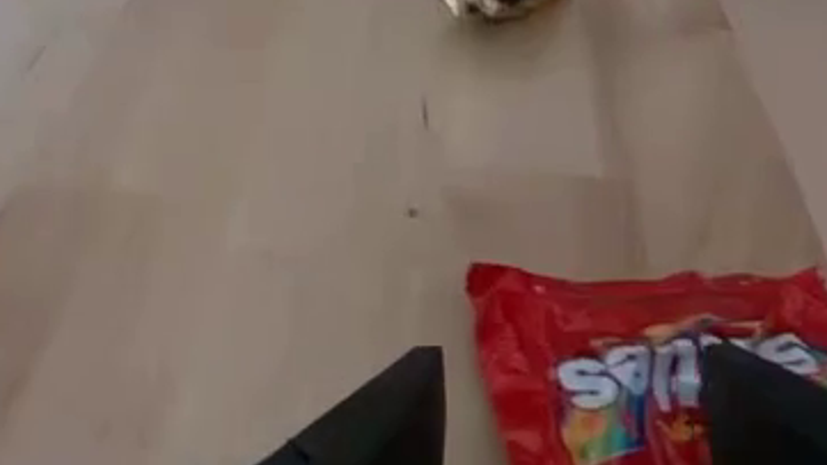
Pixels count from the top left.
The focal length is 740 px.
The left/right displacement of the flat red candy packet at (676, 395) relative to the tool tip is 0.8 inches right.
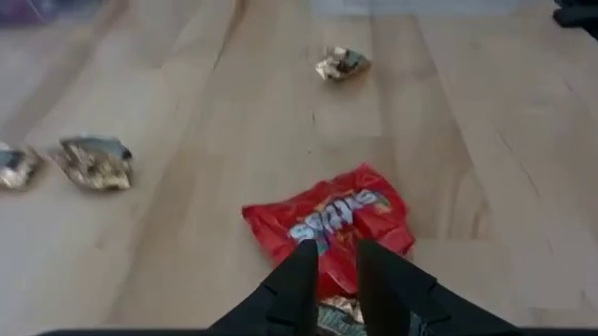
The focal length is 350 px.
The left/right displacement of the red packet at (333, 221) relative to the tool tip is 0.2 inches right.
